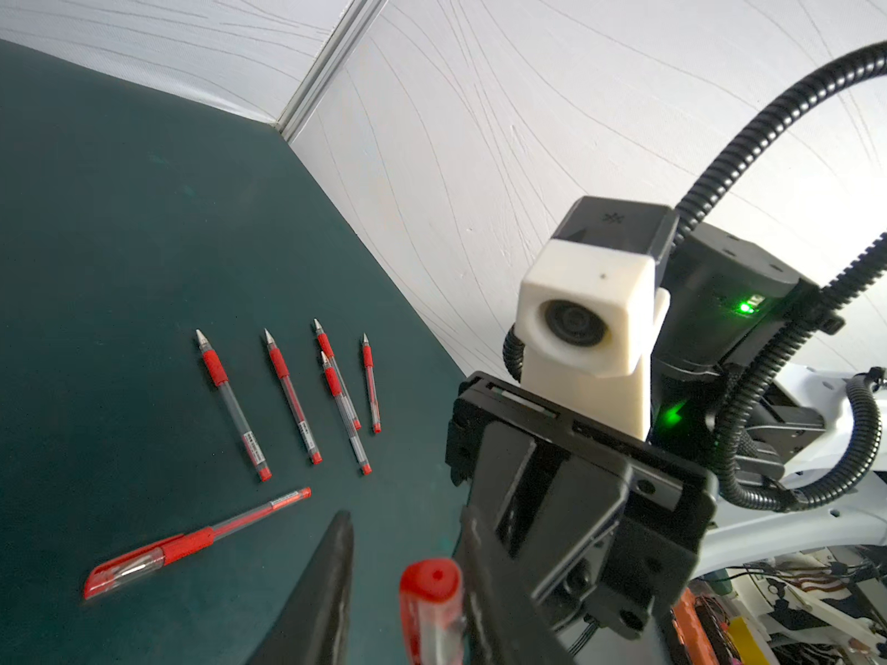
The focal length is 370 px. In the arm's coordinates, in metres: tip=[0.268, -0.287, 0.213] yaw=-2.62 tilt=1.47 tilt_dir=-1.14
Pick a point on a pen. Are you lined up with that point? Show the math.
Pen: pixel (141, 562)
Going straight down, the gripper lands: below the picture
Offset right in the picture ≈ -0.023 m
Offset up in the picture ≈ 0.052 m
Picture right, in the arm's axes = (cos(yaw), sin(yaw)) = (cos(-2.62), sin(-2.62)) = (-0.867, -0.498)
Picture up, in the arm's axes = (-sin(yaw), cos(yaw)) = (0.498, -0.867)
Move = offset right * picture right + offset up * picture up = -0.023 * (-0.867, -0.498) + 0.052 * (0.498, -0.867) = (0.046, -0.034) m
Target = tip + move = (0.268, -0.287) + (0.046, -0.034) = (0.314, -0.321) m
Length of the move = sqrt(0.046^2 + (-0.034)^2) = 0.057 m
Lined up (within 0.02 m)? 0.057 >= 0.02, so no
